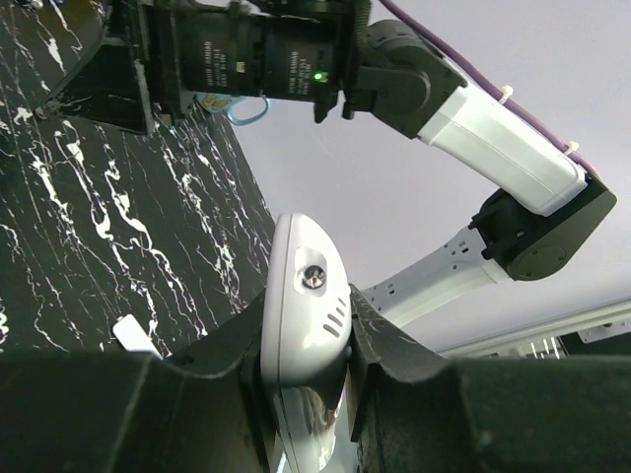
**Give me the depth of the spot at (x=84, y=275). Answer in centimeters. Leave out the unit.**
31.1

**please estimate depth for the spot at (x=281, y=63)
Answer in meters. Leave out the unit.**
0.265

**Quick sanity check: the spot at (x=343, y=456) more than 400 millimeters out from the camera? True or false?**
True.

